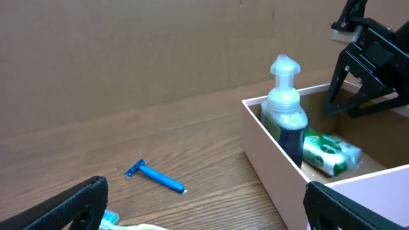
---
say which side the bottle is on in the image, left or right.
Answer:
Right.
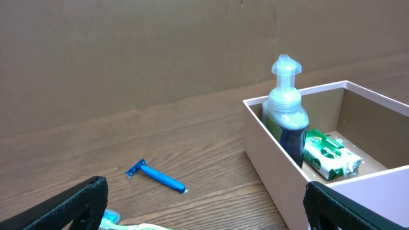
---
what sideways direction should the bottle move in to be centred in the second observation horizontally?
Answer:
Left.
